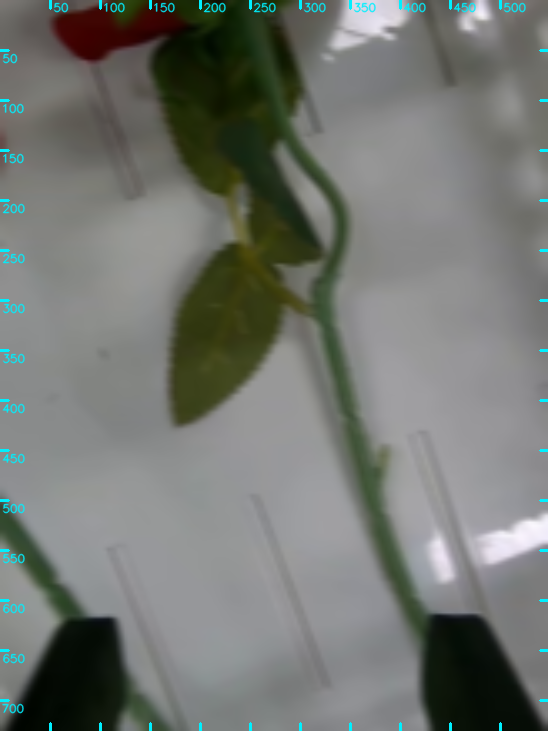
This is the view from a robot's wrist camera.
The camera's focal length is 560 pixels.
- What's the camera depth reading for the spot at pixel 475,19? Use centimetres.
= 17.6
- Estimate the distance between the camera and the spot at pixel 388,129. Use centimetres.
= 17.8
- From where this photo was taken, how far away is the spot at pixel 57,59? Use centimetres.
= 16.9
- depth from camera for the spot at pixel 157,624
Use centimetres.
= 18.5
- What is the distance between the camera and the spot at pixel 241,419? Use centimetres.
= 18.1
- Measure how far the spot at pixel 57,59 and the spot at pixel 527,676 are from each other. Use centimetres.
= 25.3
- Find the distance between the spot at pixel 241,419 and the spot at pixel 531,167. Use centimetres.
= 12.4
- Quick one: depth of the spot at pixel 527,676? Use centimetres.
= 19.3
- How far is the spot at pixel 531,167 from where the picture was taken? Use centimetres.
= 18.1
